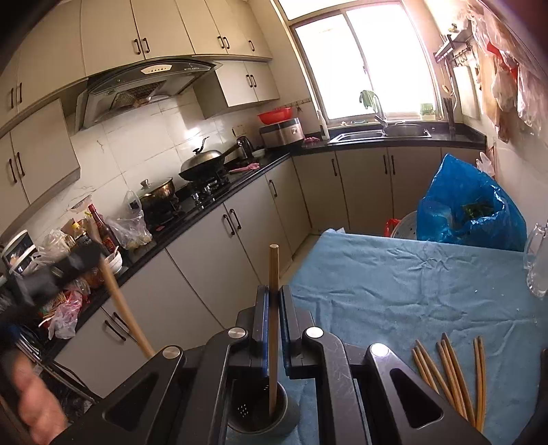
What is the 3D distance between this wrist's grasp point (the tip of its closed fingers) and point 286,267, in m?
1.495

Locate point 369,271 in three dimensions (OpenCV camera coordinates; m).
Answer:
(0.214, 0.076, 0.418)

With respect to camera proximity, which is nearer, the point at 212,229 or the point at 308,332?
the point at 308,332

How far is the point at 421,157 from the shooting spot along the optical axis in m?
0.977

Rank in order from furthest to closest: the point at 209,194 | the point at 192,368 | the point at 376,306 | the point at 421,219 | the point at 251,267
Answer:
the point at 251,267, the point at 209,194, the point at 421,219, the point at 376,306, the point at 192,368

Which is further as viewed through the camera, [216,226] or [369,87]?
[369,87]

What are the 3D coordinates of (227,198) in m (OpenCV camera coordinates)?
(-0.227, -0.202, 1.079)

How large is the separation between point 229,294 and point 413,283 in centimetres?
99.1

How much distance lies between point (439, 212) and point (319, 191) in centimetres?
111.4

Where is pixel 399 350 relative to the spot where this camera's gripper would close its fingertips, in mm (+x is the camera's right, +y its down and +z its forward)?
(204, 145, 124)

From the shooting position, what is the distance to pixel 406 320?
28.9 cm

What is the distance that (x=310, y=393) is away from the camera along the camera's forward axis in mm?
247

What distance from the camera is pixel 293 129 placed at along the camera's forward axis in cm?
141.6

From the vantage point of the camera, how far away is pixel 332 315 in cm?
36.1

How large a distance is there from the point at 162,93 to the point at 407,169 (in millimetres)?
1726

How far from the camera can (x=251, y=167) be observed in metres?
1.347

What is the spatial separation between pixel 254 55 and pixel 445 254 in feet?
6.336

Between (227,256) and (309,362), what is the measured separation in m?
1.077

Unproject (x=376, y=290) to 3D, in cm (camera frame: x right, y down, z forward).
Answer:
(21.0, 10.6, 37.0)

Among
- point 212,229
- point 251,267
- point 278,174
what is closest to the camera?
point 212,229

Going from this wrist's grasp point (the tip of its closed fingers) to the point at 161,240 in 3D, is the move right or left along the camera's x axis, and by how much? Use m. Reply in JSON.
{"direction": "left", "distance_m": 0.473}

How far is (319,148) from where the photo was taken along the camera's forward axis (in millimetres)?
1366

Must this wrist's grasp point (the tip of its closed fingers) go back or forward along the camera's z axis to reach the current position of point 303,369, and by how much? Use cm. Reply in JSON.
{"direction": "back", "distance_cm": 6.3}

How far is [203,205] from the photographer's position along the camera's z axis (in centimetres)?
102.0

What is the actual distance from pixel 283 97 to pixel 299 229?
1.308m

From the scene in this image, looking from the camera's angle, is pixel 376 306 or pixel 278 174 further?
pixel 278 174

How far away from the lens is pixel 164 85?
3.142 ft
